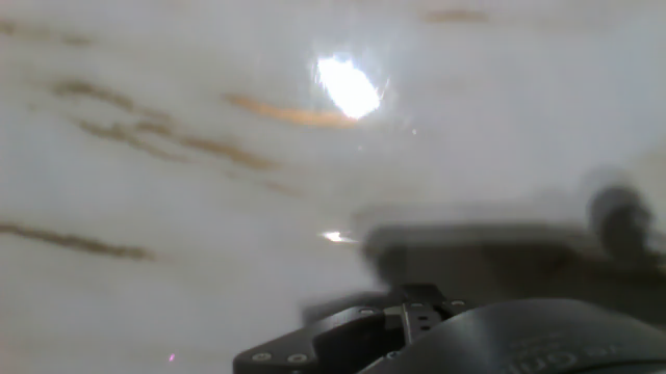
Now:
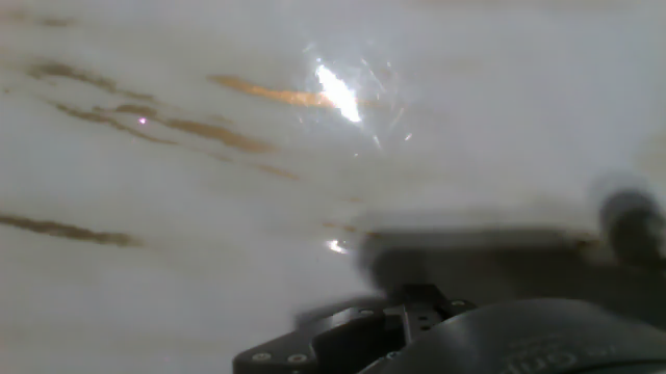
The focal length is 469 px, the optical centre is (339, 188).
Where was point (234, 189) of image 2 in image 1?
[242, 201]
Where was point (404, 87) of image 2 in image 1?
[401, 106]
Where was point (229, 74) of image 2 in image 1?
[237, 93]
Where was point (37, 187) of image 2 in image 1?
[60, 198]
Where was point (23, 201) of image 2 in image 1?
[47, 210]
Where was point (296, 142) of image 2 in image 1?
[299, 157]
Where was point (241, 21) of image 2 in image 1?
[249, 44]
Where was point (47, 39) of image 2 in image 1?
[69, 61]
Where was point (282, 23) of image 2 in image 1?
[287, 46]
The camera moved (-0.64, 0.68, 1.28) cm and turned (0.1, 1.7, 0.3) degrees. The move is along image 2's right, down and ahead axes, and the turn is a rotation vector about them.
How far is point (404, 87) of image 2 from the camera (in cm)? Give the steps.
Match in image 1: (401, 106)
Lens distortion: small
Corrected for the turn = (401, 106) rotated by (-0.1, -1.7, -0.3) degrees = (386, 107)
Parallax in y = 107 − 87 = 20 px
Pixels from centre = 107 − 188 = -81 px
Depth = (focal length × move down − pixels from centre × move ahead) ÷ parallax = (469 × 0.68 − (-81) × 1.28) ÷ 20 = (318.92 − (-103.68)) ÷ 20 = 422.6 ÷ 20 = 21.1 cm
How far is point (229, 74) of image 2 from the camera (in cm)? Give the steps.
Match in image 1: (237, 93)
Lens distortion: small
Corrected for the turn = (237, 93) rotated by (-0.1, -1.7, -0.3) degrees = (222, 94)
Parallax in y = 94 − 74 = 20 px
Pixels from centre = 94 − 188 = -94 px
Depth = (focal length × move down − pixels from centre × move ahead) ÷ parallax = (469 × 0.68 − (-94) × 1.28) ÷ 20 = (318.92 − (-120.32)) ÷ 20 = 439.24 ÷ 20 = 22.0 cm
